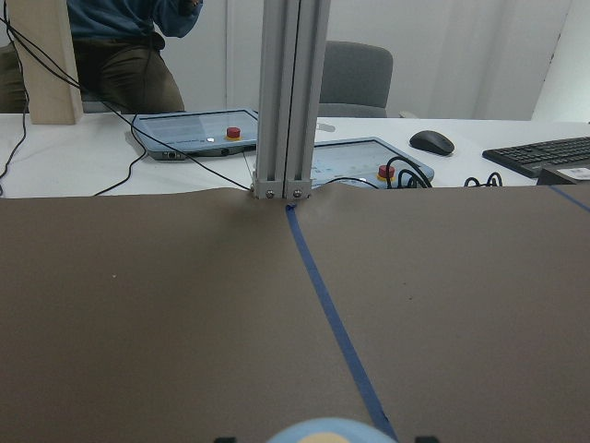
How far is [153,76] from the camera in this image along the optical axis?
1.19 metres

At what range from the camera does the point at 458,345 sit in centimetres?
31.9

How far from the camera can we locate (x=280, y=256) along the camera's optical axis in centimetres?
40.2

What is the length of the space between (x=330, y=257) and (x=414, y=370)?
5.55 inches

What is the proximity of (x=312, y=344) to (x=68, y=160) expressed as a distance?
2.283 feet

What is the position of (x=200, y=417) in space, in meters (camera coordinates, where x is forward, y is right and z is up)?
(0.250, -0.055, -0.114)

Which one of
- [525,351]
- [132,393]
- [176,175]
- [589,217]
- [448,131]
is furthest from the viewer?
[448,131]

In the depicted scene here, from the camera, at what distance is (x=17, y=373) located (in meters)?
0.27

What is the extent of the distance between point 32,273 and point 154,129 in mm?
604

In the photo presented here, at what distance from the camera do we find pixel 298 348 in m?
0.30

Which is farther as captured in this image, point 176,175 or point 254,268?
point 176,175

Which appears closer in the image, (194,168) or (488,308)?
(488,308)

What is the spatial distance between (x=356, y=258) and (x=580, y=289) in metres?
0.21

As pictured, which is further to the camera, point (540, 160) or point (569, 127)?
point (569, 127)

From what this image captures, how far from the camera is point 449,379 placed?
0.949 ft

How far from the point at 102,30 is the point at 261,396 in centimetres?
126.1

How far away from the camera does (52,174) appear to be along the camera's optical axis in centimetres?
74.9

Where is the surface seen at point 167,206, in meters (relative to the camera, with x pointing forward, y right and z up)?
(0.470, -0.140, 0.019)

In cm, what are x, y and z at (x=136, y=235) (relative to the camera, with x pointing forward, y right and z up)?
(41.5, -15.3, -1.2)

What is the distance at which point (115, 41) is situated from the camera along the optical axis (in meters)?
1.23

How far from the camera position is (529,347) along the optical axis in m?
0.32

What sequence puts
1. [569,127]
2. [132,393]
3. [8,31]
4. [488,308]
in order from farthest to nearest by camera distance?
1. [569,127]
2. [8,31]
3. [488,308]
4. [132,393]

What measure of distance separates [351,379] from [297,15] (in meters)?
0.33
